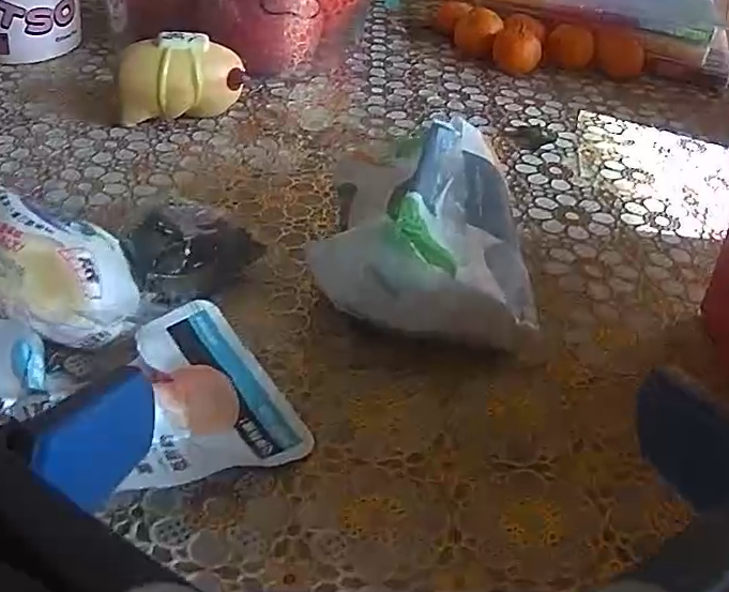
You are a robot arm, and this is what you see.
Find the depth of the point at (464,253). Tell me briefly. The point at (464,253) sits 28.1 cm from the camera.
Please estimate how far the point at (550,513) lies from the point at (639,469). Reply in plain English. Straight-line distance, the point at (550,513) to the point at (639,469): 3.8 cm.
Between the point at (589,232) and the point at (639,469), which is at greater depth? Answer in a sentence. Measured from the camera, the farther of the point at (589,232) and the point at (639,469) is the point at (589,232).
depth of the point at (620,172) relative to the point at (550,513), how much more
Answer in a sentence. The depth offset of the point at (620,172) relative to the point at (550,513) is 18.1 cm.
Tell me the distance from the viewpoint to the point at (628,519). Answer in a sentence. The point at (628,519) has a depth from the camera of 24.0 cm.
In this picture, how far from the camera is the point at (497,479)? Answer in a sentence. The estimated depth of the point at (497,479) from the camera is 25.3 cm.
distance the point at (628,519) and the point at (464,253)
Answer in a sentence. From the point at (628,519) to the point at (464,253) it is 10.9 cm.
